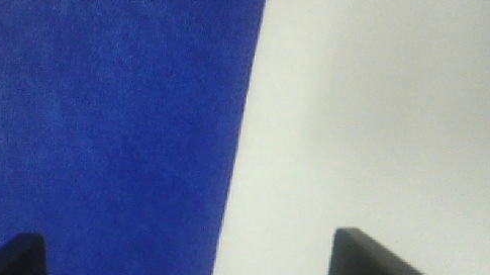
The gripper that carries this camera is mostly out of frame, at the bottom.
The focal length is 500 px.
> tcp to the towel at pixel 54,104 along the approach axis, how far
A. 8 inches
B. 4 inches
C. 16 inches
A.
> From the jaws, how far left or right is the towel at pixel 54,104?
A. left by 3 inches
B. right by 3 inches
A.
